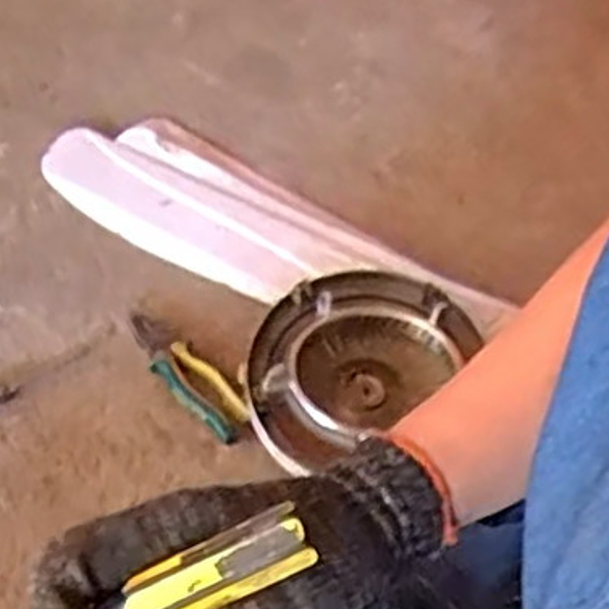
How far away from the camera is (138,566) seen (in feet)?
1.046

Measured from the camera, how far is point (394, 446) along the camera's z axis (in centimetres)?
36.7

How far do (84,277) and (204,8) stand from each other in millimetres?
573

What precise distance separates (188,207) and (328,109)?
29.7 centimetres

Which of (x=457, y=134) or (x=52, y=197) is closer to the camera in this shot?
(x=52, y=197)

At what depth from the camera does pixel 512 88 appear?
135.9 cm

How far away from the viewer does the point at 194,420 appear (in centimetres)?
93.4

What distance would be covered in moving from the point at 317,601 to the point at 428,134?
102.9 centimetres

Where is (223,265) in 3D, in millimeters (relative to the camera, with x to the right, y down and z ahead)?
(-89, -42, 1072)

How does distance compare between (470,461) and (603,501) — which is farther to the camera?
(470,461)

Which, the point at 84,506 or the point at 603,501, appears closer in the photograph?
the point at 603,501

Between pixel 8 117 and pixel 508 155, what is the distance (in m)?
0.631

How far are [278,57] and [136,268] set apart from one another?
1.561ft

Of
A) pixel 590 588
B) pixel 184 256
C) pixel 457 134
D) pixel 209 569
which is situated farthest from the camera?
pixel 457 134

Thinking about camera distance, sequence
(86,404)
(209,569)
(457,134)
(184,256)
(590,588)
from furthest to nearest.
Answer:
(457,134) > (184,256) > (86,404) > (209,569) > (590,588)

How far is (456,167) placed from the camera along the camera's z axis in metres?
1.249

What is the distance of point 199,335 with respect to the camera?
98.9 cm

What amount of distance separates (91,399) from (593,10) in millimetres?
953

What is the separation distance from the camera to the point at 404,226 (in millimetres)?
1162

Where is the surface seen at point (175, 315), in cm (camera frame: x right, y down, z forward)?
(-13.4, 1.2, 101.4)

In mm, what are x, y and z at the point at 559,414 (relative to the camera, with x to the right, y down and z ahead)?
(77, 34, 310)

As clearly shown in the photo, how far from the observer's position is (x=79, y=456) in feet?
2.943

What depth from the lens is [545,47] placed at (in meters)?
1.416
